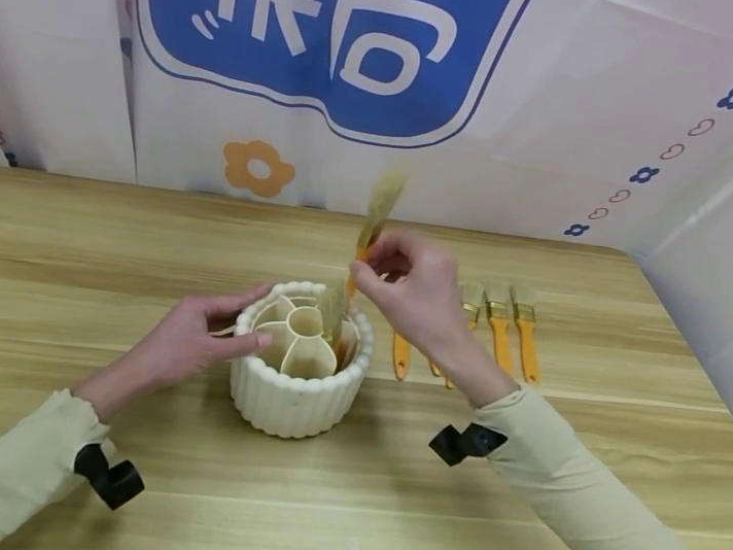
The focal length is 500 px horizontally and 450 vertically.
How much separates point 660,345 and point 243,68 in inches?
25.67

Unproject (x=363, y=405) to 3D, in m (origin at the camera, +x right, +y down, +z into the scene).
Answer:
(-0.004, 0.149, 0.528)

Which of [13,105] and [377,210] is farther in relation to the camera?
[13,105]

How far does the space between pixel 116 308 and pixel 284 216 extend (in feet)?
0.877

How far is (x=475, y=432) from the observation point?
0.387 metres

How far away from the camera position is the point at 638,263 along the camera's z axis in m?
0.806

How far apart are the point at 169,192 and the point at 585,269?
2.043ft

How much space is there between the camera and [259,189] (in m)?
0.696

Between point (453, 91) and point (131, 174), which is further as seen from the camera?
point (131, 174)

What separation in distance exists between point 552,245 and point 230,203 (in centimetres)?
49.2

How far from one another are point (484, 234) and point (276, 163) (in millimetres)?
334

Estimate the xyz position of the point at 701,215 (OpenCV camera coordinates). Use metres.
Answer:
(0.475, -0.096, 0.739)

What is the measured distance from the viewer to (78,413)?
12.91 inches

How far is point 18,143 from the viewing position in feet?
2.158

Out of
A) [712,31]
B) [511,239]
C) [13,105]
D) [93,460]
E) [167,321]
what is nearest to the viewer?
[93,460]

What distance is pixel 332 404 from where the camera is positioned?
0.438 metres

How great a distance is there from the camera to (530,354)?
62.3 centimetres

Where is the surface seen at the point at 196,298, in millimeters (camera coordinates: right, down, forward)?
(-143, 22, 409)

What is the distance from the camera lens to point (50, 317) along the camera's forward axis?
0.506m

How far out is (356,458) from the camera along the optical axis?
0.486 m

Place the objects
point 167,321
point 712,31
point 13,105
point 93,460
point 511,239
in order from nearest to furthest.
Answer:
point 93,460
point 167,321
point 712,31
point 13,105
point 511,239

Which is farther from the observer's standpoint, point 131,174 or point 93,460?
point 131,174

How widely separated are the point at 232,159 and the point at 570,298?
509 millimetres
